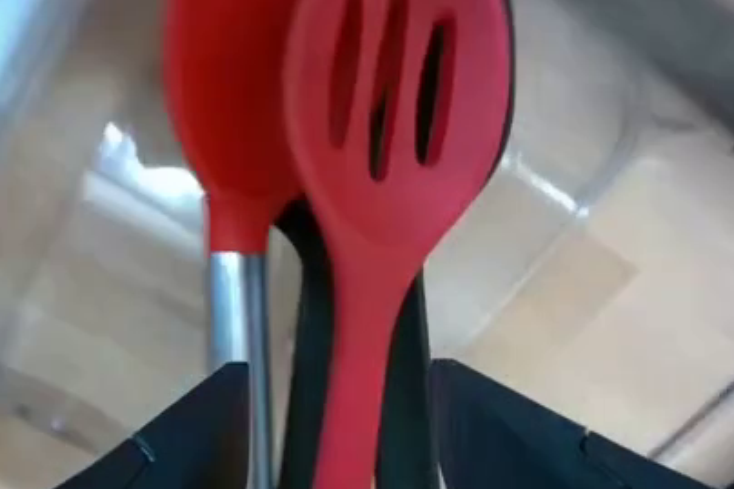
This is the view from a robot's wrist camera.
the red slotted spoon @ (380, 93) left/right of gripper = right
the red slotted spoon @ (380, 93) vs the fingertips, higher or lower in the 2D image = higher
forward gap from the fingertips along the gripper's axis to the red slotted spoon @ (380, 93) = 0.064 metres
